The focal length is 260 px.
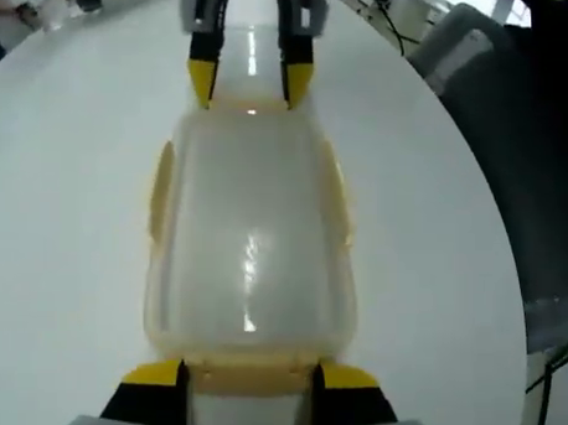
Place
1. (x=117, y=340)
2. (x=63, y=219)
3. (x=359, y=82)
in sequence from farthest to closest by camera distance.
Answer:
1. (x=359, y=82)
2. (x=63, y=219)
3. (x=117, y=340)

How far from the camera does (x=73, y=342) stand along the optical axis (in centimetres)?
10.2

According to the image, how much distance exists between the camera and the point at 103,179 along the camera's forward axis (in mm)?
160

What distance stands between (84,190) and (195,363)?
0.150m

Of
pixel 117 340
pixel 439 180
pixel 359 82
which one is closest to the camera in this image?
pixel 117 340

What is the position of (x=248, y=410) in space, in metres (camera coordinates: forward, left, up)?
(0.102, 0.015, -0.098)

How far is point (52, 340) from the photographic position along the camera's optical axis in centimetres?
9.9

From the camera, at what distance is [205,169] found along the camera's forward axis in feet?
0.525

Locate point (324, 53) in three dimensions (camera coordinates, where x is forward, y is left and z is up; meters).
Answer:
(0.290, -0.057, 0.204)

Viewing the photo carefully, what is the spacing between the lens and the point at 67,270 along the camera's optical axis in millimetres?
123

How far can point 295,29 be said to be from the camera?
0.495 feet

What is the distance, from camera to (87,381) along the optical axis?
9.3cm

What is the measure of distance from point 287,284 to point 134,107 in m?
0.209

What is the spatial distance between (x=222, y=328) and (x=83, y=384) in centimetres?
9.5

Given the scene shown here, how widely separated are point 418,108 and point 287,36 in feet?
0.601

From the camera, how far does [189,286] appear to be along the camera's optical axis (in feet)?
0.403

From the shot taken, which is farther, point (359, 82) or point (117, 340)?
point (359, 82)

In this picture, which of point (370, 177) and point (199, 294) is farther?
point (370, 177)

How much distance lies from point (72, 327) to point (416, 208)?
0.247 metres

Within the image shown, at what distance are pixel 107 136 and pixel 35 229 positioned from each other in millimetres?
100

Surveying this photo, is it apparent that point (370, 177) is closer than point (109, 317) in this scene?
No

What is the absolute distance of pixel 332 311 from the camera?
128 millimetres

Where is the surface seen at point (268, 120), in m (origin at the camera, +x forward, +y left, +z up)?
(0.194, 0.011, 0.071)
